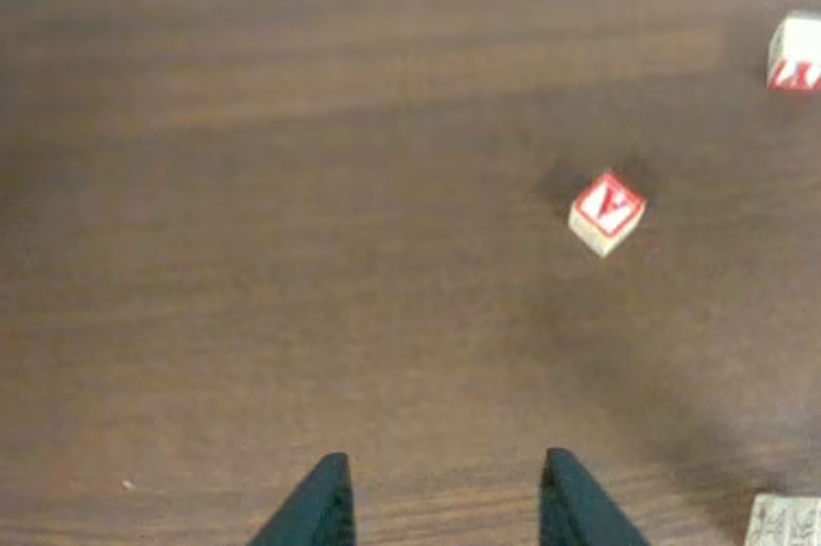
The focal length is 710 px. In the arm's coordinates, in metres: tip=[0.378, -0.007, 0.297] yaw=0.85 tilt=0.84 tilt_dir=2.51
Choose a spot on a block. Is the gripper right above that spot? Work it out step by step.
Block: at (806, 33)
Where the gripper would land: (499, 512)
Gap right in the picture ≈ 0.191 m
Gap up in the picture ≈ 0.275 m
Picture right, in the arm's axes = (cos(yaw), sin(yaw)) = (cos(0.85), sin(0.85)) = (0.660, 0.751)
Picture up, in the arm's axes = (-sin(yaw), cos(yaw)) = (-0.751, 0.660)
Move = gap right × picture right + gap up × picture up = 0.191 × (0.660, 0.751) + 0.275 × (-0.751, 0.660) = (-0.080, 0.325) m
Goal = tip + move = (0.378, -0.007) + (-0.080, 0.325) = (0.298, 0.318) m
Distance to move = √((-0.080)² + 0.325²) = 0.335 m
Lined up (within 0.02 m)? 0.335 ≥ 0.02, so no
